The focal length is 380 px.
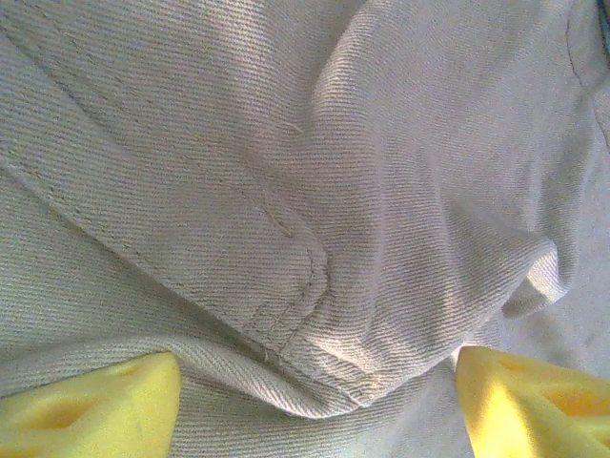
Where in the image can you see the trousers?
(315, 285)

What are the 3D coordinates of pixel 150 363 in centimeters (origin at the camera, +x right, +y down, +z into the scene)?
(-3.5, 3.0, 8.2)

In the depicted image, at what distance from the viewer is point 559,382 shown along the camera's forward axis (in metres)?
0.070

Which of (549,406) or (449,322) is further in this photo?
(449,322)

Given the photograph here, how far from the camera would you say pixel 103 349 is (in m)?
0.086

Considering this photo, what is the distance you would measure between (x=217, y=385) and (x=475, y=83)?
0.176m

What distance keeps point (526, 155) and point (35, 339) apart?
0.238 metres

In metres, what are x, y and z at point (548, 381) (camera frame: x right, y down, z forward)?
(0.045, 0.029, 0.070)

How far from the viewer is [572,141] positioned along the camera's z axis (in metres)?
0.235

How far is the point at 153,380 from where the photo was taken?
8.0 cm

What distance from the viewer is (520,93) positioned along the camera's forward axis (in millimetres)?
202

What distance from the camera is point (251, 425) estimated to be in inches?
4.36

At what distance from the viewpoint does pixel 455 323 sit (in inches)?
4.93

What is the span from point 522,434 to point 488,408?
0.012 meters

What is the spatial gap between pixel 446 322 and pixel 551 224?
151mm

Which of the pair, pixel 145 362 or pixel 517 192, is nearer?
pixel 145 362

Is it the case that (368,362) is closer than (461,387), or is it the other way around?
(461,387)

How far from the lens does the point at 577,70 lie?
224 mm
